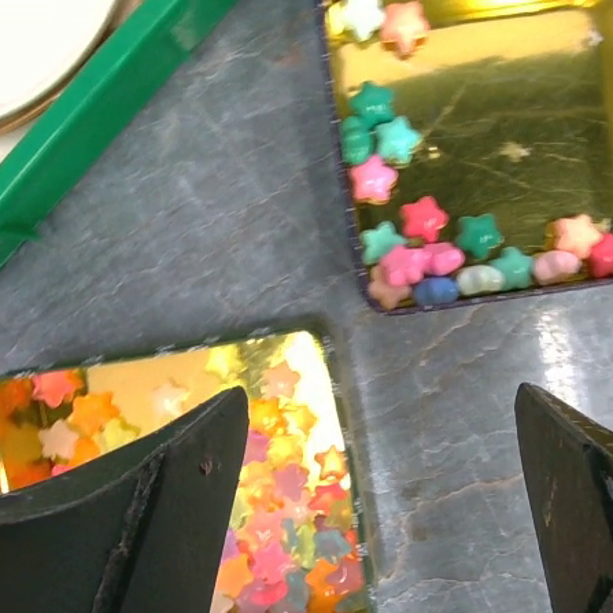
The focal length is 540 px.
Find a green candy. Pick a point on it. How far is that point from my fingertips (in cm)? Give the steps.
Where the fingertips would meet: pixel (381, 398), depth ≈ 14.9 cm
Green candy: pixel (357, 143), depth ≈ 27.2 cm
Ahead = object depth - fingertip depth = 27.2 - 14.9 = 12.3 cm
Right of the fingertips ≈ -1.4 cm
Down from the fingertips ≈ -11.4 cm
Total distance = √(ahead² + right² + down²) = √(12.3² + (-1.4)² + (-11.4)²) = 16.8 cm
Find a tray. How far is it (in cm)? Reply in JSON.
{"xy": [551, 110], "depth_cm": 29.2}
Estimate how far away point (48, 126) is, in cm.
23.0
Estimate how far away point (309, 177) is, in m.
0.296
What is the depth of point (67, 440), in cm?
29.4
